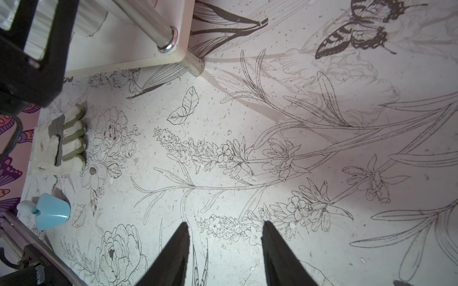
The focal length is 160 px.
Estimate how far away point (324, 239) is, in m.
0.16
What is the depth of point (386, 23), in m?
0.16
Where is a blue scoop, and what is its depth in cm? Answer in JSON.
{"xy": [51, 210], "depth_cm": 34.4}
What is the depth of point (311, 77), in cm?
17.9
